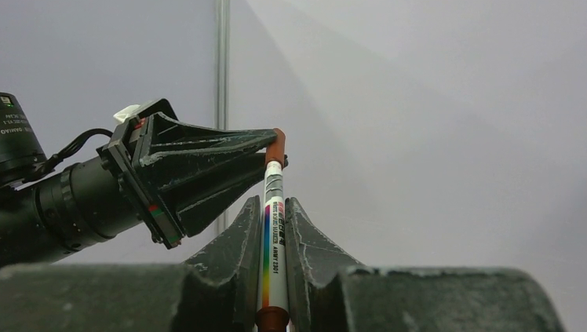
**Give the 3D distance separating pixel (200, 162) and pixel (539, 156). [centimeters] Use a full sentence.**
distance from pixel (200, 162) to pixel (539, 156) is roughly 67.2 cm

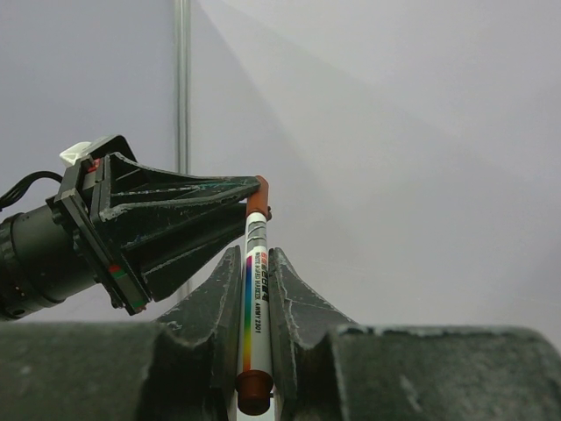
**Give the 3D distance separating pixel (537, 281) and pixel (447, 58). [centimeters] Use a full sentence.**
distance from pixel (537, 281) to pixel (447, 58) is roughly 41.9 cm

